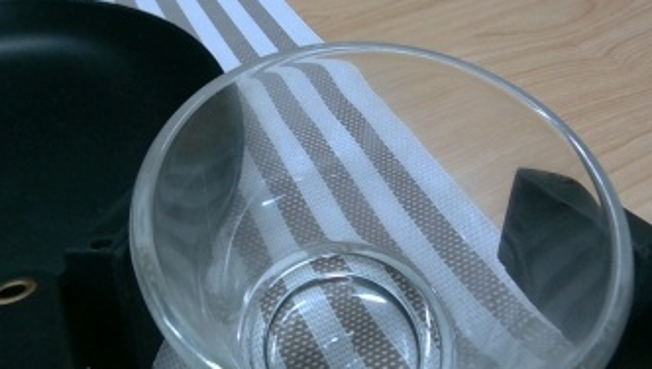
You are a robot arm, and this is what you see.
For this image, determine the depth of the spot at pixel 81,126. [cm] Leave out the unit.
18.1

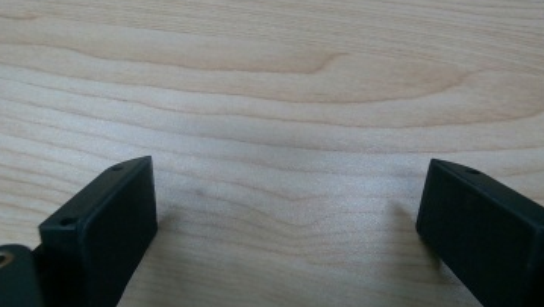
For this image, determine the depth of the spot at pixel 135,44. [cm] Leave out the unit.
15.2

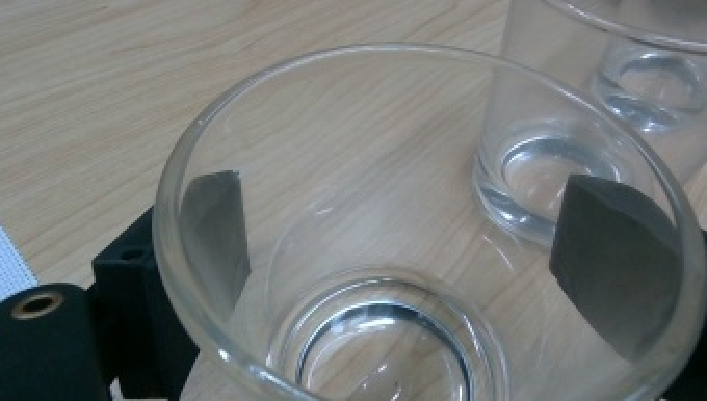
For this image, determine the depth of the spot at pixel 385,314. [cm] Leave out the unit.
12.3

